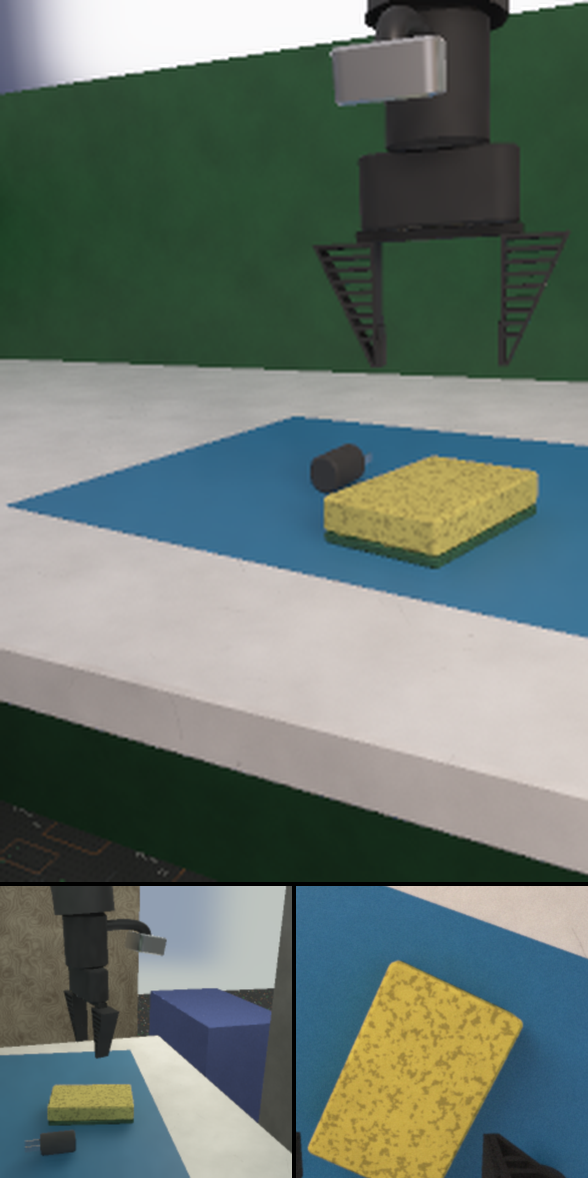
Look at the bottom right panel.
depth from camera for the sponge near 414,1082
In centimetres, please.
20.2
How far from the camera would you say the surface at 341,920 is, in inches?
8.2
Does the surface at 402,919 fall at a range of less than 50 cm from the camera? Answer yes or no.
Yes.
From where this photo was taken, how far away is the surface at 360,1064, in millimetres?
200
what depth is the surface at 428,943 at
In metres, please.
0.213
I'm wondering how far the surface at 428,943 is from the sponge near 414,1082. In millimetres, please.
76
